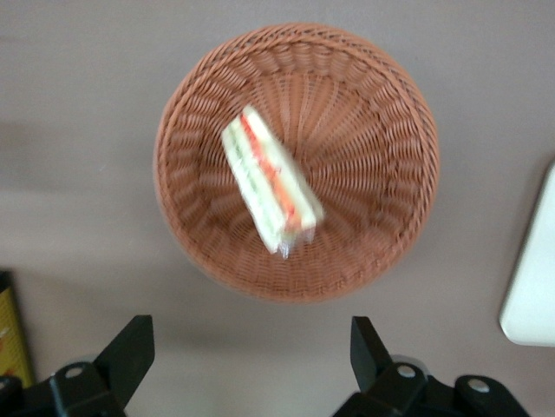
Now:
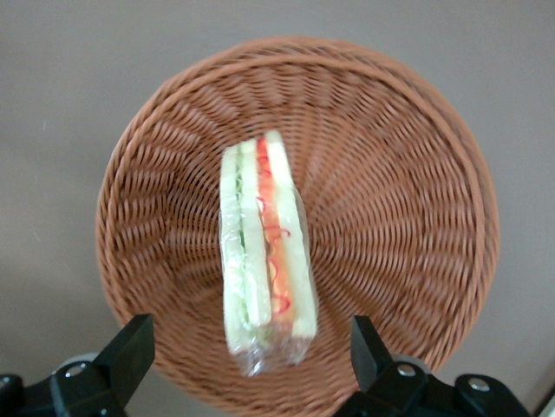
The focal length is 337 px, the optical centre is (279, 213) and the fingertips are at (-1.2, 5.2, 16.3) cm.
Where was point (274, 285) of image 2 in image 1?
[282, 204]
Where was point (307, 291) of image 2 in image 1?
[302, 198]
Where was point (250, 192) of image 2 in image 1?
[247, 154]
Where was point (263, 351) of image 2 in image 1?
[288, 242]
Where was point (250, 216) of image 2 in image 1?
[252, 169]
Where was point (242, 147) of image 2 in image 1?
[232, 125]
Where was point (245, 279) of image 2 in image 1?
[264, 207]
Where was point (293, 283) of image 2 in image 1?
[292, 198]
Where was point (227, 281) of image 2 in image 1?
[254, 213]
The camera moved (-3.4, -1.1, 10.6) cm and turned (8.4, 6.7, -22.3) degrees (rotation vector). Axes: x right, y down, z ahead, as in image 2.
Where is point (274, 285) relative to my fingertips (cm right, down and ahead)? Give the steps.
Same point in image 1: (282, 204)
Lens distortion: small
Corrected for the turn = (282, 204) rotated by (-8.4, -6.7, 22.3) degrees = (237, 247)
Disparity in y = 247 - 285 = -38 px
Pixels from centre = 247 - 213 = 34 px
Depth = (focal length · move down - pixels from centre · move ahead) / disparity = (337 · (-1.1) - 34 · 10.6) / (-38) = (-370.7 - 360.4) / (-38) = -731.1 / (-38) = 19.2 cm
Right of the camera = (x - centre x) · depth / focal length = (274 - 279) · 19.2 / 337 = -0.3 cm
Down from the camera = (y - centre y) · depth / focal length = (285 - 213) · 19.2 / 337 = 4.1 cm
Offset = (right, down, depth) - fingertips = (-0.3, 4.1, 19.2) - (-1.2, 5.2, 16.3) = (0.9, -1.1, 2.9) cm
Between the fingers? no
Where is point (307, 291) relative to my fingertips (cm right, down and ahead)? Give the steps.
Same point in image 1: (302, 198)
Lens distortion: small
Corrected for the turn = (302, 198) rotated by (-8.4, -6.7, 22.3) degrees = (258, 249)
Disparity in x = 258 - 307 = -49 px
Pixels from centre = 258 - 279 = -21 px
Depth = (focal length · move right - pixels from centre · move ahead) / disparity = (337 · (-3.4) - (-21) · 10.6) / (-49) = (-1145.8 - (-222.6)) / (-49) = -923.2 / (-49) = 18.8 cm
Right of the camera = (x - centre x) · depth / focal length = (307 - 279) · 18.8 / 337 = 1.6 cm
Down from the camera = (y - centre y) · depth / focal length = (291 - 213) · 18.8 / 337 = 4.4 cm
Offset = (right, down, depth) - fingertips = (1.6, 4.4, 18.8) - (-1.2, 5.2, 16.3) = (2.8, -0.8, 2.5) cm
Between the fingers? no
